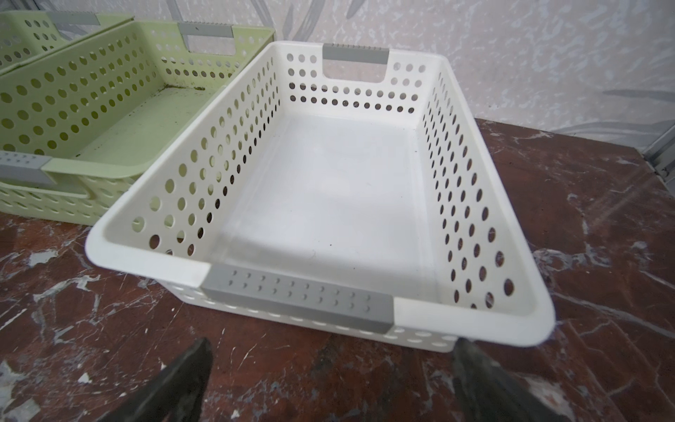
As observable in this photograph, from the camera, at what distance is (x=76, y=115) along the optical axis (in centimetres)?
27.5

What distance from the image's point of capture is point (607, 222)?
23.6cm

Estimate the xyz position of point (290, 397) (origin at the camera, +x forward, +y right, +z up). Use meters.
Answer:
(0.145, -0.024, -0.105)

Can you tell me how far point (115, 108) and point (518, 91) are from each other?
57.4 centimetres

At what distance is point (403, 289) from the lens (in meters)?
0.186

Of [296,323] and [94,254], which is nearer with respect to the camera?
[94,254]

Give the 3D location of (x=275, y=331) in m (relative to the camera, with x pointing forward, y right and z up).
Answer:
(0.168, -0.039, -0.078)

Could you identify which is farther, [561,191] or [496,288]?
[561,191]

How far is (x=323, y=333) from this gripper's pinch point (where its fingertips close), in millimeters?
78

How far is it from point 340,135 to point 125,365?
28.3cm

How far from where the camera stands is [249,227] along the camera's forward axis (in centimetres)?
21.8

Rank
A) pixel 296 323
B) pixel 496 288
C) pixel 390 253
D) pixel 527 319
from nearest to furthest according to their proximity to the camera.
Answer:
pixel 527 319 < pixel 496 288 < pixel 296 323 < pixel 390 253

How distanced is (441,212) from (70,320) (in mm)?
297

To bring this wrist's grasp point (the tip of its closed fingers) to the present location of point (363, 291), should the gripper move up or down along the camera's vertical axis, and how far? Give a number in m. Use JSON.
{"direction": "up", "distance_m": 0.020}

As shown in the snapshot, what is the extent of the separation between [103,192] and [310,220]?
156 millimetres

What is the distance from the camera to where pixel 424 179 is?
0.259 m

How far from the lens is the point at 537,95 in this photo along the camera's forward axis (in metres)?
0.350

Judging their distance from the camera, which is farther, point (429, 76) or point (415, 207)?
point (429, 76)

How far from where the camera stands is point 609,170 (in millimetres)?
287

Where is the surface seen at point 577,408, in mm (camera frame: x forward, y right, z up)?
(145, 152, -112)

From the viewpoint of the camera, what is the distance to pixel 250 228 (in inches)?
8.54

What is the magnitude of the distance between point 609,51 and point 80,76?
646 millimetres

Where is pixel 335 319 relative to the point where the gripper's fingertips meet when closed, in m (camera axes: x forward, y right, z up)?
(0.004, 0.002, 0.009)

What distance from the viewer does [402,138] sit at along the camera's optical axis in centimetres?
31.2

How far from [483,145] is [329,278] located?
0.145m

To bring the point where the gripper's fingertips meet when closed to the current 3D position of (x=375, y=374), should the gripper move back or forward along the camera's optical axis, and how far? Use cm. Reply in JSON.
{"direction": "forward", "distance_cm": 5.8}

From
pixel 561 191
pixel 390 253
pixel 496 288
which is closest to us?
pixel 496 288
